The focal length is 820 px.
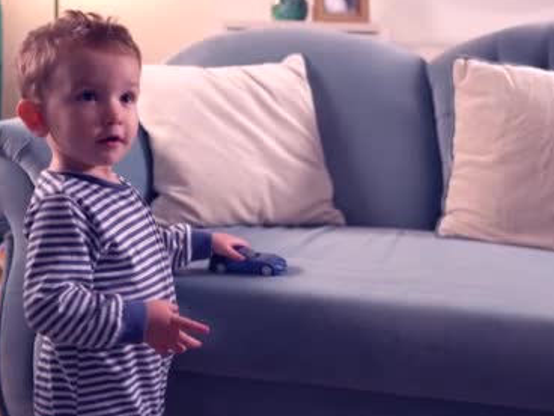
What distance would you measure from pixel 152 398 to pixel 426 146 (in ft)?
3.53

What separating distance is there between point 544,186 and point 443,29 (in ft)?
4.53

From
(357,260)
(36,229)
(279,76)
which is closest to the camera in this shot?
(36,229)

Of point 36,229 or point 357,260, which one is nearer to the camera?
point 36,229

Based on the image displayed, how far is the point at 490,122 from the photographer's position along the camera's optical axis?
1.88 metres

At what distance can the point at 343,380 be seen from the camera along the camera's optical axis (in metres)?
1.45

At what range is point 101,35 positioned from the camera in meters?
1.17

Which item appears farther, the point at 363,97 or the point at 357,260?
the point at 363,97

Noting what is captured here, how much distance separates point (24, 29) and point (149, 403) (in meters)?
2.51

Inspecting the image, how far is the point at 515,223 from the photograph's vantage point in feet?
5.97

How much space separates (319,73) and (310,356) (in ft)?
2.96

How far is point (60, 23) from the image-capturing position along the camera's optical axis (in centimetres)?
118

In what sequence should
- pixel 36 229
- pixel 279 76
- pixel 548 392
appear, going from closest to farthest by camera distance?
pixel 36 229 → pixel 548 392 → pixel 279 76

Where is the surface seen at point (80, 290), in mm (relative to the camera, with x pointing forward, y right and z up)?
(1089, -256, -107)

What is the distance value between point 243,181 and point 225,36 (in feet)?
1.80

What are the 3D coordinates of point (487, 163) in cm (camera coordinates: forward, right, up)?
(186, 48, 10)

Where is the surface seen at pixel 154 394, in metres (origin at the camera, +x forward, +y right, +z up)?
(1.29, -0.19, -0.29)

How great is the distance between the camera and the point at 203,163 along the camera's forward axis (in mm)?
1830

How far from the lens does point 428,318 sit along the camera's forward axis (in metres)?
1.40

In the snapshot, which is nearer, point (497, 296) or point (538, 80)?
point (497, 296)

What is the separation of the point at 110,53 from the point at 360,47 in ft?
3.65

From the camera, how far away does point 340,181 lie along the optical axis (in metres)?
2.05

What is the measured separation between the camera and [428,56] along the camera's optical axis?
3.01 metres
